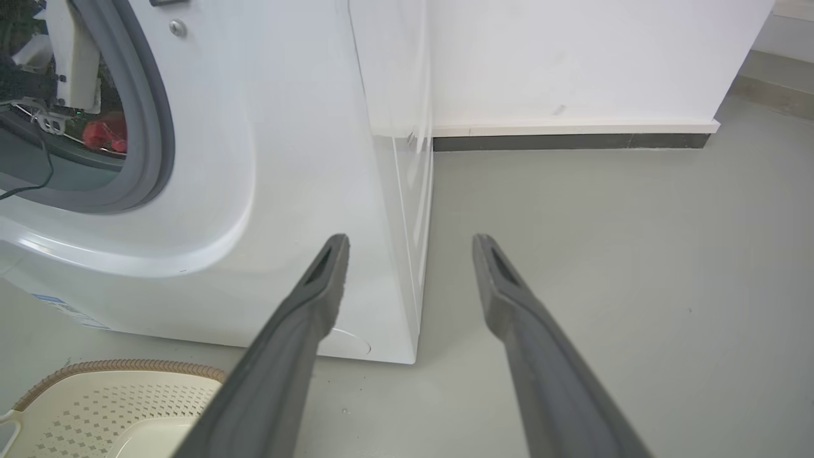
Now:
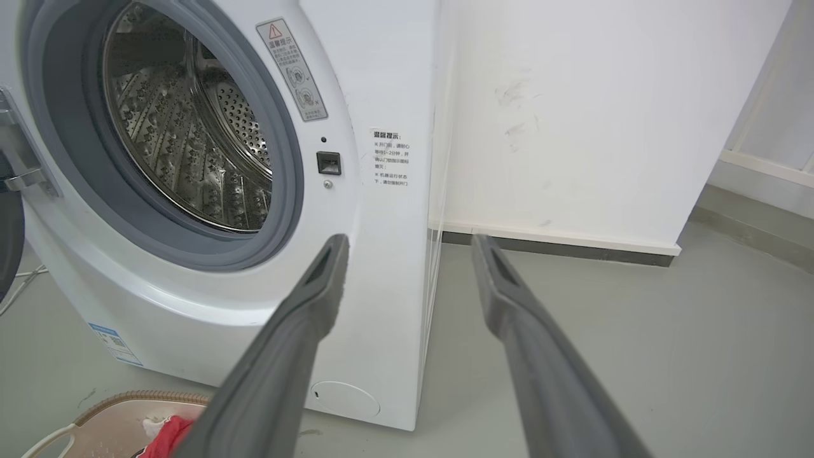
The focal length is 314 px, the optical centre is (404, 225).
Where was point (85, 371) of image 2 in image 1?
[57, 340]
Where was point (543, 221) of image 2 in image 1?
[554, 108]
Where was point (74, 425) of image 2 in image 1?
[14, 411]
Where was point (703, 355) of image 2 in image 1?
[747, 246]
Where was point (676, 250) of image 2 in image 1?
[714, 127]
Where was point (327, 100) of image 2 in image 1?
out of view
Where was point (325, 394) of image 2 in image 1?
hidden
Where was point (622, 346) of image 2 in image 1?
[653, 245]
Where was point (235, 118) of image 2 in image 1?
hidden
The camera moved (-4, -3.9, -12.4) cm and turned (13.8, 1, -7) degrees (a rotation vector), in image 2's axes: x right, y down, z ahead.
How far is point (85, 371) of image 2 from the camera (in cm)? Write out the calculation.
Same point in image 1: (57, 340)
Lens distortion: too large to triangulate
Depth by eye ≈ 61.5 cm
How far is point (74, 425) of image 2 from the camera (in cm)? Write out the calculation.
Same point in image 1: (14, 411)
Lens distortion: too large to triangulate
Depth by eye ≈ 38.4 cm
